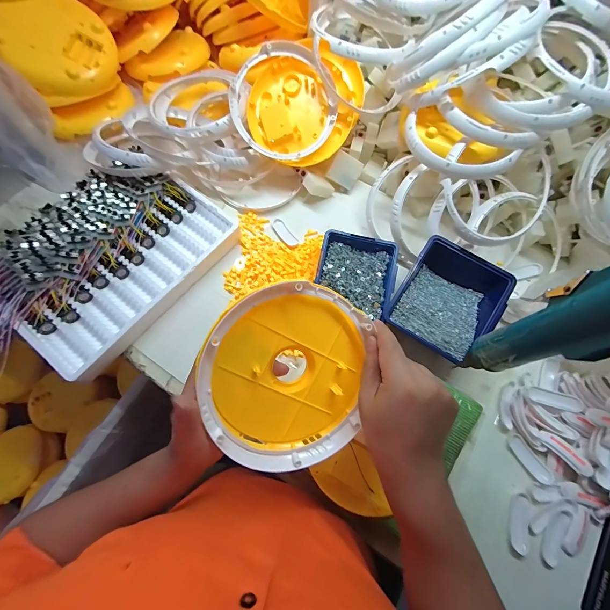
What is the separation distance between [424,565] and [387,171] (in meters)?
0.532

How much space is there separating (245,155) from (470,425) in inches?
22.87

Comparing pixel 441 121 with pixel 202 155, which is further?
pixel 202 155

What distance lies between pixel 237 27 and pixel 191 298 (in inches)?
21.86

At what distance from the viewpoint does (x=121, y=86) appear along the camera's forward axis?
2.030ft

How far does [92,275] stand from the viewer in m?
0.489

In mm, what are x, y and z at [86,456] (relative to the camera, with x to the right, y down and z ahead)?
(-400, 276, 558)

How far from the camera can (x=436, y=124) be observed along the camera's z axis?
49.4 centimetres

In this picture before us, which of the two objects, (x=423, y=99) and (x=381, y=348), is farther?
(x=423, y=99)

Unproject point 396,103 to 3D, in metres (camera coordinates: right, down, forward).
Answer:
(0.166, -0.368, 0.558)

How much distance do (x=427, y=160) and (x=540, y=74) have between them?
281mm

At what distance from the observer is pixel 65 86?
0.553 m

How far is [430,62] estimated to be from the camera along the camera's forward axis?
0.429 metres

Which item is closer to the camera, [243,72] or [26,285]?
[26,285]

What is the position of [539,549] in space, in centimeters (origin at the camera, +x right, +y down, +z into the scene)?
(30.9, 32.1, 40.1)

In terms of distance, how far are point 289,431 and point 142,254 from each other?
38.9 centimetres

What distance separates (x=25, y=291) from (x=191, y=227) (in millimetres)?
262

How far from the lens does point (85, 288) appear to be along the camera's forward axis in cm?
48.4

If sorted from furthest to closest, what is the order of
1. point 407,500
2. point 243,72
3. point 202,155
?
1. point 202,155
2. point 243,72
3. point 407,500

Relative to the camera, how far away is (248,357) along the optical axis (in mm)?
297

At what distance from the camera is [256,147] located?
54.3 cm

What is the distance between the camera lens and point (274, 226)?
56.4cm

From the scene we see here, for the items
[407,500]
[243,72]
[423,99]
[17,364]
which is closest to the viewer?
[407,500]
